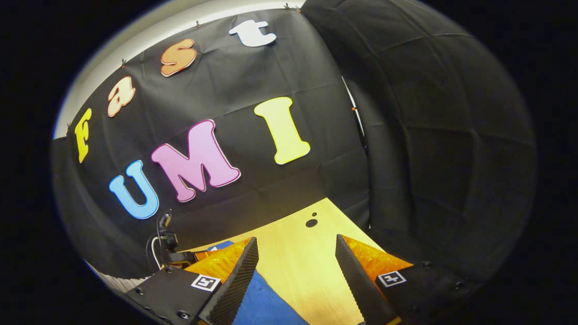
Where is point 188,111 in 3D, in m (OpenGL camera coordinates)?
(-0.442, 0.260, -0.599)

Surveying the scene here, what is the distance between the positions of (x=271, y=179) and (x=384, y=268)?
27.56 inches

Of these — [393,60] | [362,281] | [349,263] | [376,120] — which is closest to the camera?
[362,281]

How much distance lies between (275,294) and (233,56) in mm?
1102

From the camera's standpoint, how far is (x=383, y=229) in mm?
899

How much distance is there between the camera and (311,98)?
0.745 meters

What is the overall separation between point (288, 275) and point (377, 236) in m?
0.855

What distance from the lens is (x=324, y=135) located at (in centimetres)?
78.5

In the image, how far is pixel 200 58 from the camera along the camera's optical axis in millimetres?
563

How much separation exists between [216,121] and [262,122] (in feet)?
0.677

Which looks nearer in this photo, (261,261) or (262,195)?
(261,261)

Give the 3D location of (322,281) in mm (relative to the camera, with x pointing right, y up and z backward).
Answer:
(100, -399, -361)

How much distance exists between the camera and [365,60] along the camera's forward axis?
57.6 cm

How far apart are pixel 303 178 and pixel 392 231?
735mm

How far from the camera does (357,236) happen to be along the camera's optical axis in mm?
497

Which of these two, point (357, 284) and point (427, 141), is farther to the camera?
point (427, 141)

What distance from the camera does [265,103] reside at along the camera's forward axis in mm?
694

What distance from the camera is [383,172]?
796 millimetres

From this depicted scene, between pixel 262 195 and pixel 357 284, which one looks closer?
pixel 357 284

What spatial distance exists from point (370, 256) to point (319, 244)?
53.2 centimetres

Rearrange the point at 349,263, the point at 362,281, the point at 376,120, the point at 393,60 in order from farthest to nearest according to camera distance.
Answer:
1. the point at 376,120
2. the point at 393,60
3. the point at 349,263
4. the point at 362,281

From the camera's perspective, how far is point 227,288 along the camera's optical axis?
0.059 meters

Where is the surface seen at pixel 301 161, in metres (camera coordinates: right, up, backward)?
(0.058, 0.006, -0.776)
